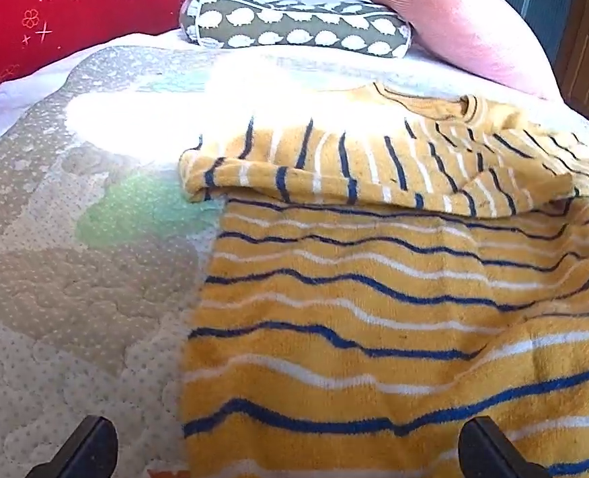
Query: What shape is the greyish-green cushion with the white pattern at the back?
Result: A long cylinder
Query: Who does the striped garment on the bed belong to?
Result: I can't tell from the photo who owns the garment.
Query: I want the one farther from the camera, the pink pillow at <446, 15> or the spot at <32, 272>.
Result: pink pillow at <446, 15>
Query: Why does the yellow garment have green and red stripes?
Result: Its stripes are actually dark blue and white, not green and red.
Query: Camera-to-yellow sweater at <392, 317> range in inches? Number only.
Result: 7
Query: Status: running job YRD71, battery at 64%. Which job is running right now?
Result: Job YRD71
